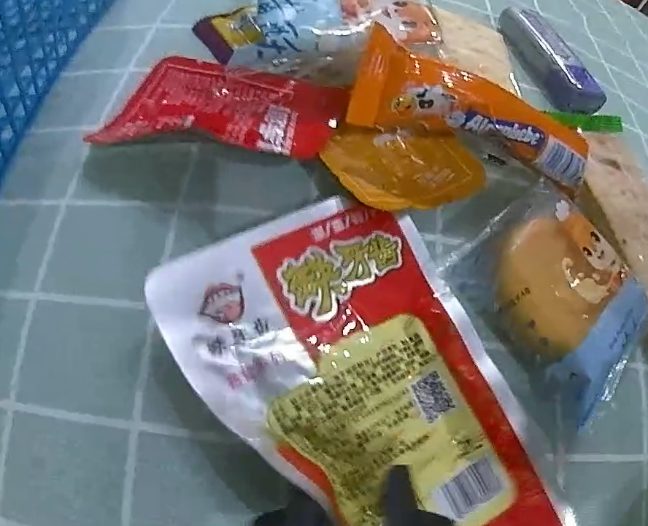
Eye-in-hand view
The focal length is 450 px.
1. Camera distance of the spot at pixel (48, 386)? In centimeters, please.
11.9 cm
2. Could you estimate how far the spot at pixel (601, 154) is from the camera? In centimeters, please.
18.5 cm
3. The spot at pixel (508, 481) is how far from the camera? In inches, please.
4.7 in
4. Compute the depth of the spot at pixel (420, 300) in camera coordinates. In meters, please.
0.142 m
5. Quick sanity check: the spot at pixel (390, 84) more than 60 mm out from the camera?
Yes
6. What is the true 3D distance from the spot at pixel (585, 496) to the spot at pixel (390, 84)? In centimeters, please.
16.0 cm
